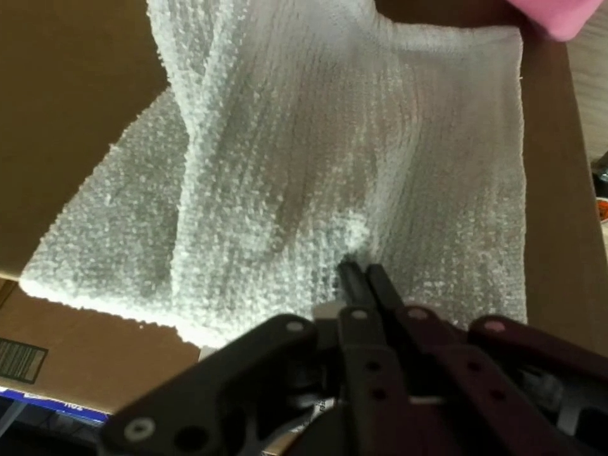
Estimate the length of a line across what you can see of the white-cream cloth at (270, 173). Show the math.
Real size ≈ 17.7 cm
Edge pixels: (93, 173), (523, 173)
Size in pixels = 523 - 93 = 430 px
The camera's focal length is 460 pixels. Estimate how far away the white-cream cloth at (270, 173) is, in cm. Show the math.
Distance = focal length × real size / size in pixels = 460 × 17.7 / 430 = 18.9 cm
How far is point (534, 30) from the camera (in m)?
0.247
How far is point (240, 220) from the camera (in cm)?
16.1
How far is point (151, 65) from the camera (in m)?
0.241
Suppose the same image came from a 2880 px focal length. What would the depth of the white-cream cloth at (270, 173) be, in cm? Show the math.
Distance = focal length × real size / size in pixels = 2880 × 17.7 / 430 = 118.5 cm
